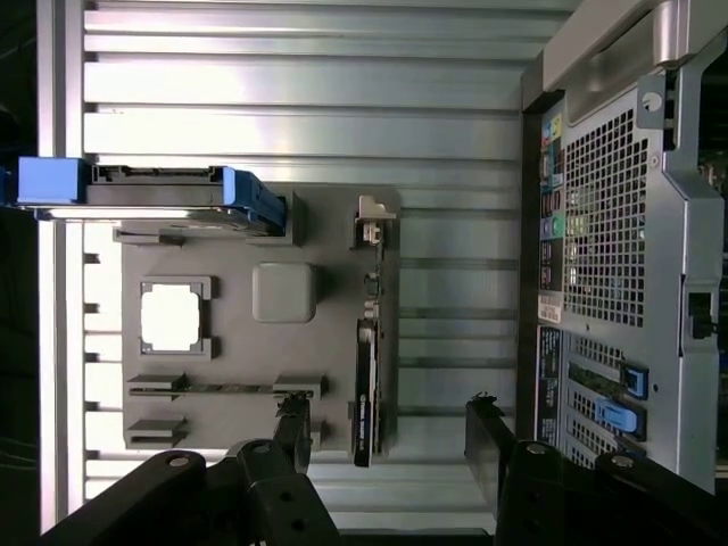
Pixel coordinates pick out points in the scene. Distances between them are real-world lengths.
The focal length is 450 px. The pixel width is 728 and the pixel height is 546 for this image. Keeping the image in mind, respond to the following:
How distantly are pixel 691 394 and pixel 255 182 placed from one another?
0.715 feet

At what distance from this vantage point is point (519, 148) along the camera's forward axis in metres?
0.351

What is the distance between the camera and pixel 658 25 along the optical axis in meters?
0.198

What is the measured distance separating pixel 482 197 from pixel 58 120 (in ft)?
1.128

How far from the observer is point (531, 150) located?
13.24 inches

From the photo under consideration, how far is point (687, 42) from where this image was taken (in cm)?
19.0

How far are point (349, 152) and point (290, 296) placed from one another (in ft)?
0.593

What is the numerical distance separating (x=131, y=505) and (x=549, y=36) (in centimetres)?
40.1

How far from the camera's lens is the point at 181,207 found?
20.1 centimetres

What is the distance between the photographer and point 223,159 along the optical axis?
14.00 inches

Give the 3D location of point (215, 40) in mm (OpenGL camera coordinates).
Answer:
(-117, 189, -352)

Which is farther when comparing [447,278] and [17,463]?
[17,463]

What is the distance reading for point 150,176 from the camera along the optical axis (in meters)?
0.201

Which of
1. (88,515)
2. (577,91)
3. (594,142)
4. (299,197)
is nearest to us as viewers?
(88,515)

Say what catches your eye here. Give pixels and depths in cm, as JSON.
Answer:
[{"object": "gpu", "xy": [364, 388], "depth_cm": 27.9}]

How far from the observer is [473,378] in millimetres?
359

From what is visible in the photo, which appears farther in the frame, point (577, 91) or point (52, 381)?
point (52, 381)

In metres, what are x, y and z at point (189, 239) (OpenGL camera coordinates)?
(-0.135, 0.031, -0.349)
